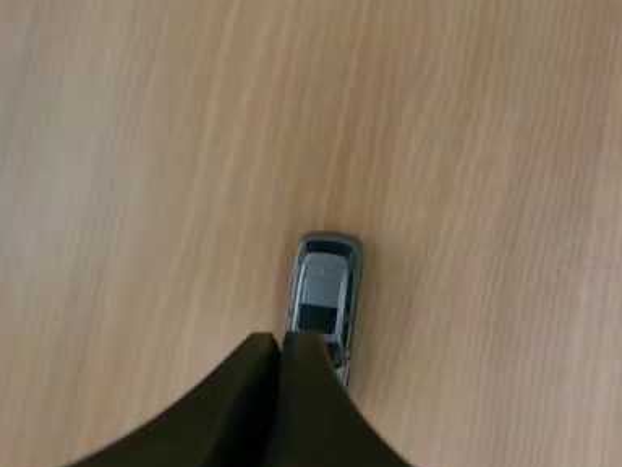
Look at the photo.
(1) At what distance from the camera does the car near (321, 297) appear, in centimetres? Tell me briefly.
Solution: The distance from the camera to the car near (321, 297) is 23.5 centimetres.
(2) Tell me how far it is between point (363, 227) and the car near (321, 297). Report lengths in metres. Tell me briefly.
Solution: The Euclidean distance from point (363, 227) to the car near (321, 297) measures 0.037 metres.
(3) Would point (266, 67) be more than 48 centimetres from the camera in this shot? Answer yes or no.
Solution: No.
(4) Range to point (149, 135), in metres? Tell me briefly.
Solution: Point (149, 135) has a depth from the camera of 0.260 metres.
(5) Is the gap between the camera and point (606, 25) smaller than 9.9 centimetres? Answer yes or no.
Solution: No.
